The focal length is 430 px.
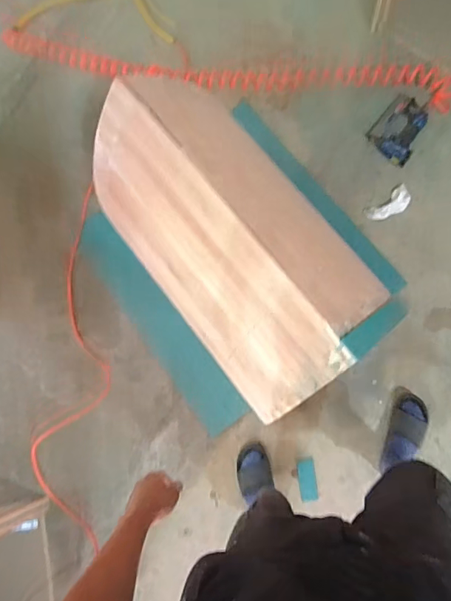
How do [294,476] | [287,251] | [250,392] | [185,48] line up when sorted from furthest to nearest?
[185,48]
[294,476]
[250,392]
[287,251]

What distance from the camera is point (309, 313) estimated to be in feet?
2.823

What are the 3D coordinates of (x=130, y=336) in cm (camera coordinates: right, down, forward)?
(-32.7, 12.7, 150.9)

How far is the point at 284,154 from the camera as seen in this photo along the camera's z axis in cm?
157.2

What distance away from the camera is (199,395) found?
1429 millimetres

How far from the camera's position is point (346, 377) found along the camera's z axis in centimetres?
135.4

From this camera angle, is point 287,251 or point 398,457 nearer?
point 287,251

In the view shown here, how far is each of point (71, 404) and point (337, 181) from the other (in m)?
1.211

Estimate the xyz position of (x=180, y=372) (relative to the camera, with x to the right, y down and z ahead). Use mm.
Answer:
(-149, 241, 1451)

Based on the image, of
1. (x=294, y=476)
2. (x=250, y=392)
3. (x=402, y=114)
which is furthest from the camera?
(x=402, y=114)

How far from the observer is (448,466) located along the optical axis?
125.5cm

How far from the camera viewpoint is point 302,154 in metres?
1.590

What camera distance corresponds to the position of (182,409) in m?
1.434

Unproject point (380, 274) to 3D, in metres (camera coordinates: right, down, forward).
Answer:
(0.503, -0.084, 1.365)

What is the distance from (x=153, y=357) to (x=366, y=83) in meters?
1.214

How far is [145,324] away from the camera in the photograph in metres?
1.503

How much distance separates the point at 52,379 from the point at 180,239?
2.449ft

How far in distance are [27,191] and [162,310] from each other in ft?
2.345

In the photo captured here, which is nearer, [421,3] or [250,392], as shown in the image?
[250,392]

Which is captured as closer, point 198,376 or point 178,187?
point 178,187

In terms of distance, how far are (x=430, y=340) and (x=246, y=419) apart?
2.122ft

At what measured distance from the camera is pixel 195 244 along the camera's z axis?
1025mm

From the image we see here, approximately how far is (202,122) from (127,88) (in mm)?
190
